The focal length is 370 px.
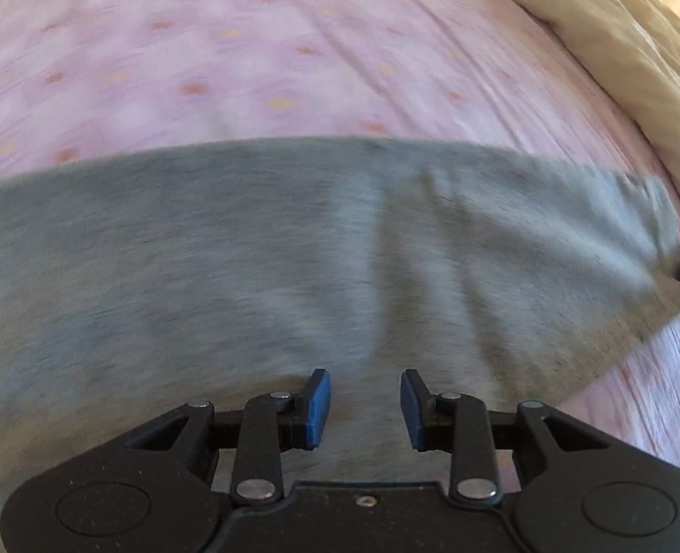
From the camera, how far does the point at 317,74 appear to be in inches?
8.82

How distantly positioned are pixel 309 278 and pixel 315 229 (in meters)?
0.03

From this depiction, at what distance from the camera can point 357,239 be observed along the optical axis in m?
0.18

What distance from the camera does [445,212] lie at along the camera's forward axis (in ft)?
0.64

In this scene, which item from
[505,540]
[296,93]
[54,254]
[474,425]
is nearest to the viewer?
[505,540]

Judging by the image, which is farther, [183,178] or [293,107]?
[293,107]

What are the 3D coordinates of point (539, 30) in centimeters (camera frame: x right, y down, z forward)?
(23.5, -30.6, 33.8)

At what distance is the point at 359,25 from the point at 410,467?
30.6 cm

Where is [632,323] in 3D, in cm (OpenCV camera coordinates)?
(21.3, 3.3, 21.2)

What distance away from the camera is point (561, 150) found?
0.27m

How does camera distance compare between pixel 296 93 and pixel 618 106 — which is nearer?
pixel 296 93

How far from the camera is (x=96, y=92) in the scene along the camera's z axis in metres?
0.18

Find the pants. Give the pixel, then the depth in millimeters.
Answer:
[314, 246], 178 millimeters

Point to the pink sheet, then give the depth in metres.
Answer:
(264, 55), 0.220 metres

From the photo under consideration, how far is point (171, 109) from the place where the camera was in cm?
19.1

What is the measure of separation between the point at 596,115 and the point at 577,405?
30.9 centimetres

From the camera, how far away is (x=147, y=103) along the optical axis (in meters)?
0.19

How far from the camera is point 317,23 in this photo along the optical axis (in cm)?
24.3

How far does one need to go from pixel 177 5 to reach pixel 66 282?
229 mm
